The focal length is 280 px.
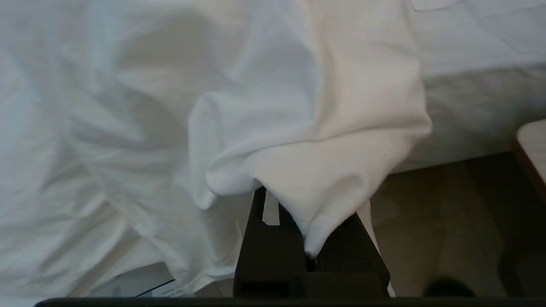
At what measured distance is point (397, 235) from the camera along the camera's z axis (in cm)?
74.9

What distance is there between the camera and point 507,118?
0.335 metres

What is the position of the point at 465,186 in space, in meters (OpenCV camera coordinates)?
(0.511, 0.088, 0.734)

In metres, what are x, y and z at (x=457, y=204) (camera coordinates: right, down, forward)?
(0.487, 0.134, 0.731)

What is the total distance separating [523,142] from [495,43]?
0.350 ft

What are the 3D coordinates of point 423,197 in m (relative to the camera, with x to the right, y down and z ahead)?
(0.408, 0.120, 0.753)

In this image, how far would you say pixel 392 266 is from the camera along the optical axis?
0.734 m

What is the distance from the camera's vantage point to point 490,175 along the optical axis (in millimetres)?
722

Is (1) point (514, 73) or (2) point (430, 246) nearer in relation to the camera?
(1) point (514, 73)

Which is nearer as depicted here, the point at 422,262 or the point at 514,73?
the point at 514,73

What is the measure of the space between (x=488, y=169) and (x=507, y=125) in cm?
47.4

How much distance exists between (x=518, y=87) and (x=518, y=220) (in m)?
0.570

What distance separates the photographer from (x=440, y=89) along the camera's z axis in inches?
12.06

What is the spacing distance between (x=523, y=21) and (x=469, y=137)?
0.476 feet

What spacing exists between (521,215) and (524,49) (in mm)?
615

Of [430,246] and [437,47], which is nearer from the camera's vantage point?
[437,47]

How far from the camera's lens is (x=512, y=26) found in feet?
0.919

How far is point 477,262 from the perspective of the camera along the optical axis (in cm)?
68.7

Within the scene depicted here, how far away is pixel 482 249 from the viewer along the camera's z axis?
2.268 ft

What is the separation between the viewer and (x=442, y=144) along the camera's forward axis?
1.253 feet

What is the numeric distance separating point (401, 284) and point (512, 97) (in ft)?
1.900
